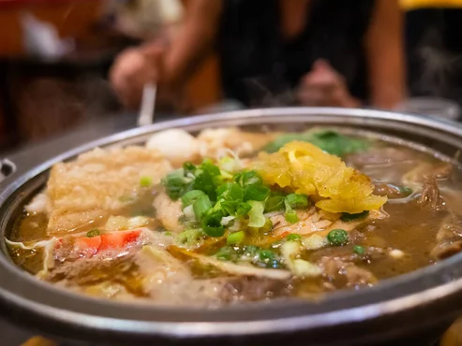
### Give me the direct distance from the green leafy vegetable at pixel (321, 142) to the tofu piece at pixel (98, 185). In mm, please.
125 millimeters

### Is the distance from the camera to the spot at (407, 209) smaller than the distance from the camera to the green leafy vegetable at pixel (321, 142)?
yes

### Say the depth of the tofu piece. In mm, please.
393 millimeters

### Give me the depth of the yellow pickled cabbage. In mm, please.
358 millimeters

